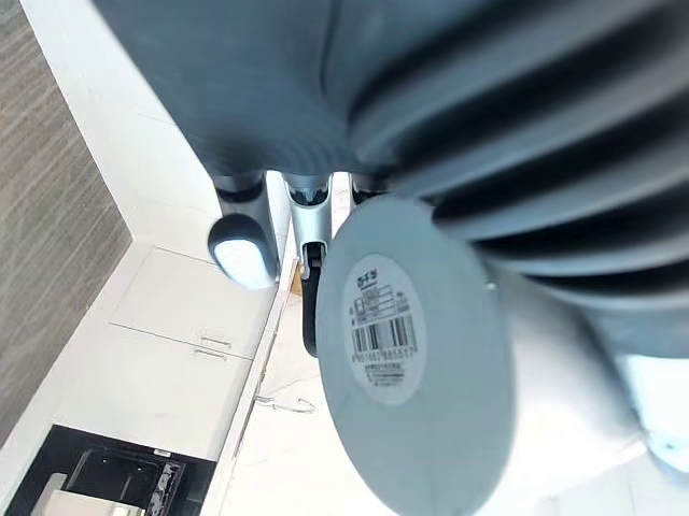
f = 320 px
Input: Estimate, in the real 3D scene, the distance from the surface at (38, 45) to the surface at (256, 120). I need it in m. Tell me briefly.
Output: That's roughly 1.377 m.
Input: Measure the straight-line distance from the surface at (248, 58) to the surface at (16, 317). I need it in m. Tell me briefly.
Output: Just about 1.537 m.
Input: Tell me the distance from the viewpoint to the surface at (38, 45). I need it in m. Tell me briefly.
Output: Somewhere near 0.925 m.
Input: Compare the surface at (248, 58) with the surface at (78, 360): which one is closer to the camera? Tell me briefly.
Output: The surface at (248, 58), it seems.
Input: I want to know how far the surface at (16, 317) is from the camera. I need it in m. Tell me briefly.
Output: It's roughly 1.093 m from the lens.
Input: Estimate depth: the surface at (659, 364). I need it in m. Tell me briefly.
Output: Approximately 0.055 m.
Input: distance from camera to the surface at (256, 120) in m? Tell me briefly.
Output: Looks like 0.067 m.
